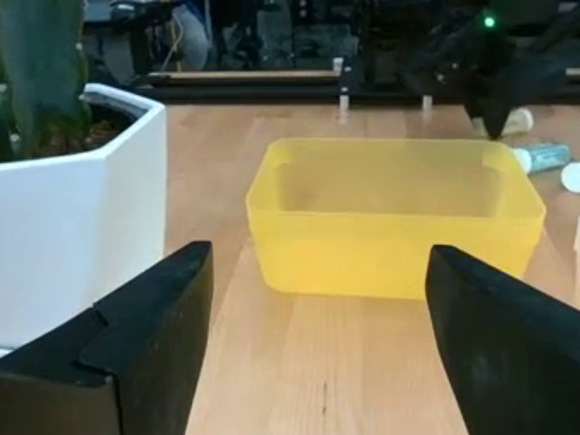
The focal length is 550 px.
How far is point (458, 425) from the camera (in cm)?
27.6
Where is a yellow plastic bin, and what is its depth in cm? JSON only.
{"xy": [356, 201], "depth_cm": 47.1}
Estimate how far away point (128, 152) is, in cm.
28.3
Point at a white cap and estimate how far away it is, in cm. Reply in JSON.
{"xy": [579, 172], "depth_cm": 48.1}
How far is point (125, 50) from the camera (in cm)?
206.2
